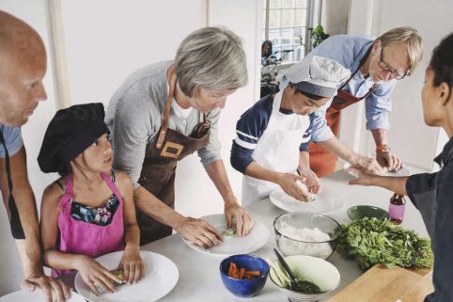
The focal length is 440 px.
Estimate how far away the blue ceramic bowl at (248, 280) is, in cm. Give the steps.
Opposite edges: (219, 272), (269, 272)
Real size ≈ 14.9 cm
Apparent size = 269 − 219 = 50 px
Distance = focal length × real size / apparent size = 440 × 14.9 / 50 = 131.1 cm
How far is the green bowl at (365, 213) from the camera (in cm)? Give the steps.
Opposite edges: (346, 212), (388, 212)
Real size ≈ 17.1 cm
Apparent size = 388 − 346 = 42 px
Distance = focal length × real size / apparent size = 440 × 17.1 / 42 = 179.1 cm
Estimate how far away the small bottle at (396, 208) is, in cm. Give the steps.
Opposite edges: (398, 194), (395, 222)
Real size ≈ 11.4 cm
Apparent size = √((398 − 395)² + (222 − 194)²) = 28 px
Distance = focal length × real size / apparent size = 440 × 11.4 / 28 = 179.1 cm
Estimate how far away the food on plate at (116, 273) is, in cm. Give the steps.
Opposite edges: (97, 295), (124, 282)
Real size ≈ 9.3 cm
Apparent size = √((124 − 97)² + (295 − 282)²) = 30 px
Distance = focal length × real size / apparent size = 440 × 9.3 / 30 = 136.4 cm
